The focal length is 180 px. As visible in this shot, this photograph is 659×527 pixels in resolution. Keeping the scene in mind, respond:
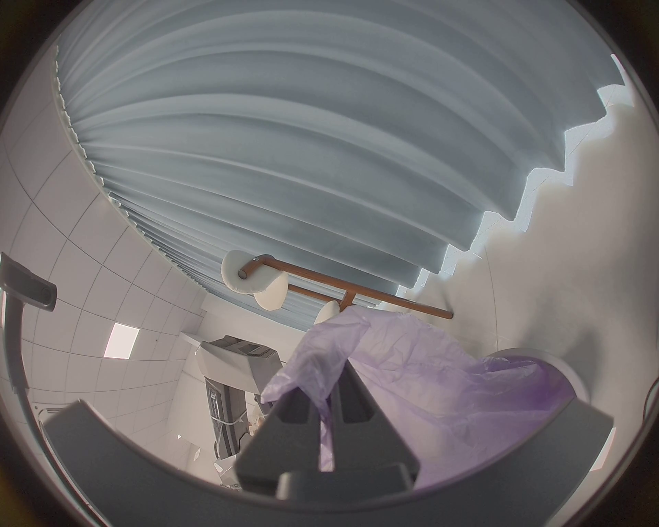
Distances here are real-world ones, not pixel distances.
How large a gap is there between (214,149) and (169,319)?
12.506 feet

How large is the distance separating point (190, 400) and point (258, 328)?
281.6cm

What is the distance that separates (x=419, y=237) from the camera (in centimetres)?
62.6

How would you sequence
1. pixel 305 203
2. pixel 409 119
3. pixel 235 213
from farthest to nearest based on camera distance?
pixel 235 213 → pixel 305 203 → pixel 409 119

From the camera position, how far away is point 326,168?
1.569 ft

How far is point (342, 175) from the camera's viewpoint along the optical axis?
0.48 meters

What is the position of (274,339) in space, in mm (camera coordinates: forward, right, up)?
(3526, -1157, -1621)

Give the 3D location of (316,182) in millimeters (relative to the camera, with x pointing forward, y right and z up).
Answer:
(496, -36, 237)

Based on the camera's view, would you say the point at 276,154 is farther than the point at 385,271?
No

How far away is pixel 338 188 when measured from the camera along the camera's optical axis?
1.633 feet

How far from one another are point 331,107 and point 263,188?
16.20 inches

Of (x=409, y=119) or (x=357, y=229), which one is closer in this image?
(x=409, y=119)

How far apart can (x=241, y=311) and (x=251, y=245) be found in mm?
3373

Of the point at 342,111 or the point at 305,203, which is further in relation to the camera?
the point at 305,203

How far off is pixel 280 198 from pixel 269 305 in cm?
47.8

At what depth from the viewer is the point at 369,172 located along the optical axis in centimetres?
47.2

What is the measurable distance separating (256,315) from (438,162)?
159.44 inches

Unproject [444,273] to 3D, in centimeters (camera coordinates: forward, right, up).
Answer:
(67.7, 49.3, -4.3)

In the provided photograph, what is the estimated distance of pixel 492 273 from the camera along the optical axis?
42.9 centimetres

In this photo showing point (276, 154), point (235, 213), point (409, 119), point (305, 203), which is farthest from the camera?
point (235, 213)

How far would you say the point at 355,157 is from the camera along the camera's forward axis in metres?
0.46

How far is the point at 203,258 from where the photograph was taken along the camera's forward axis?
4.733 feet

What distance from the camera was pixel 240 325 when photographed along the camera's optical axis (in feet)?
11.86
